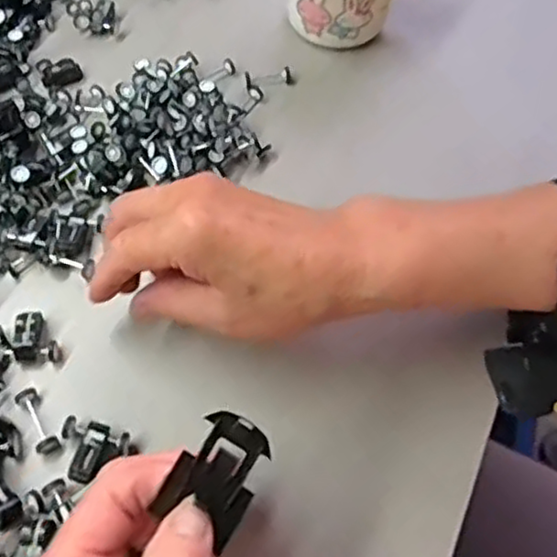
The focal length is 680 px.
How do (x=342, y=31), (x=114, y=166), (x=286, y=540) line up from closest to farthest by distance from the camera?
(x=286, y=540) < (x=114, y=166) < (x=342, y=31)

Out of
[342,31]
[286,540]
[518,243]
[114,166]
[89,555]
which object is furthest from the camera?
[342,31]

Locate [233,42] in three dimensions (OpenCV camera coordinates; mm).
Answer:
(-31, -160, 439)

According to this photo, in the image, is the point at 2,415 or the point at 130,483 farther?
the point at 2,415

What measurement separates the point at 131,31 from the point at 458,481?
1.110 feet

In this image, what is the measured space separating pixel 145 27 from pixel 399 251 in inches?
10.54

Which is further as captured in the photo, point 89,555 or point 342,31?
point 342,31

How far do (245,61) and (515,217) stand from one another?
211mm

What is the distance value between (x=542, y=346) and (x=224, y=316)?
14.6 cm

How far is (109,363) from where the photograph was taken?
34.9 centimetres

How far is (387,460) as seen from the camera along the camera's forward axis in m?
0.348

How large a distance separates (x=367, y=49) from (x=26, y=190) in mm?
246

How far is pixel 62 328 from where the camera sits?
35.8 cm

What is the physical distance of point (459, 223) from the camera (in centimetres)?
30.4

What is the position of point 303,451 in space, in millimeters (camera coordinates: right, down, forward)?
(11, 81, 348)

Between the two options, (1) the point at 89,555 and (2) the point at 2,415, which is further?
(2) the point at 2,415

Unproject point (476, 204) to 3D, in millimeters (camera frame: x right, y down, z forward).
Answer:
(89, -35, 314)

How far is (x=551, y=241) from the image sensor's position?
301mm

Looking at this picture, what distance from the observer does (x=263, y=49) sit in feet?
1.433

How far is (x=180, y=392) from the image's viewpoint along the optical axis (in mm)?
346

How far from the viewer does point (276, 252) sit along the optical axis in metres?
0.286

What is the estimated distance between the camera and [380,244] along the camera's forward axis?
0.295 metres

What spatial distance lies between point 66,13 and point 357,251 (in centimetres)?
29.5
